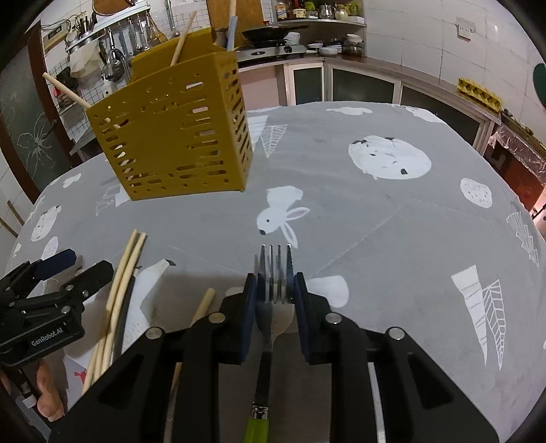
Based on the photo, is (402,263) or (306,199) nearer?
(402,263)

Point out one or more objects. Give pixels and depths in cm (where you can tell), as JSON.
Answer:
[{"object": "single chopstick", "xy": [204, 303], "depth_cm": 12.9}, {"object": "yellow slotted utensil holder", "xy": [174, 136], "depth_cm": 16.0}, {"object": "green-handled metal fork", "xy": [264, 375]}]

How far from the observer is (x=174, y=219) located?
187 mm

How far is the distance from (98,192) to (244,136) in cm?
25.3

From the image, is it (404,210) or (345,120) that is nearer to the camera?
(404,210)

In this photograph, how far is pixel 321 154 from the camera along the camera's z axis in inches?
8.89

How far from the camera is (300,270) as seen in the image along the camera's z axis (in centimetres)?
14.2

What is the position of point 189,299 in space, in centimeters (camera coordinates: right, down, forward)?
(-6.0, 5.4, 13.4)

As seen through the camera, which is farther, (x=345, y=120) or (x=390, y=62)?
(x=390, y=62)

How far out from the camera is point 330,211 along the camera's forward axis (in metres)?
0.171

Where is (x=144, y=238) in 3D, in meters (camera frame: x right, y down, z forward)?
(-0.122, 0.014, 0.171)

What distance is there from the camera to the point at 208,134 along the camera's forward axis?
0.528 feet

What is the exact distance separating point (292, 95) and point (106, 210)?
125.2 cm

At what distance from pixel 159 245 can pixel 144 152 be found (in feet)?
0.308

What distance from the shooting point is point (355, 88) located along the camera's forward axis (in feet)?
3.388

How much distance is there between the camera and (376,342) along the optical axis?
2.48 inches

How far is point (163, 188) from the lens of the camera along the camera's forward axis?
0.206m

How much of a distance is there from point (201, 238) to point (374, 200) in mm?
155
